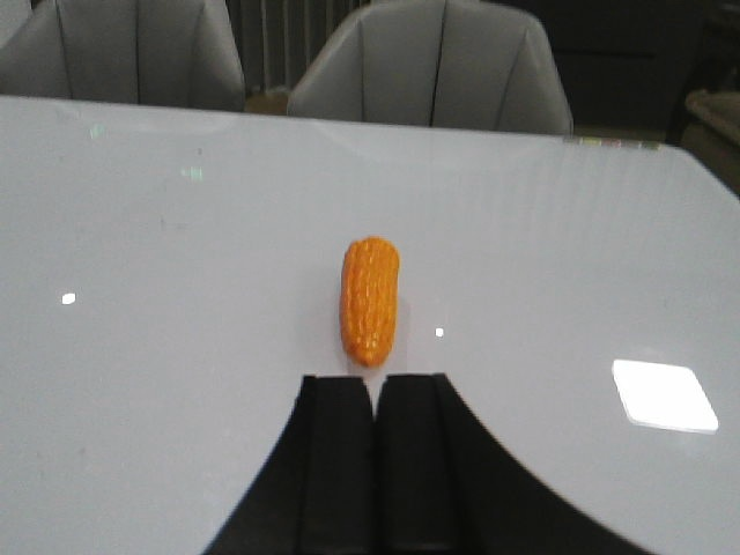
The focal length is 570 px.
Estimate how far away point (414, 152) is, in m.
0.802
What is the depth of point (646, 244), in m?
0.582
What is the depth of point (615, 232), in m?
0.603
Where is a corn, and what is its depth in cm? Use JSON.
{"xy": [368, 303], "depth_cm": 39.6}
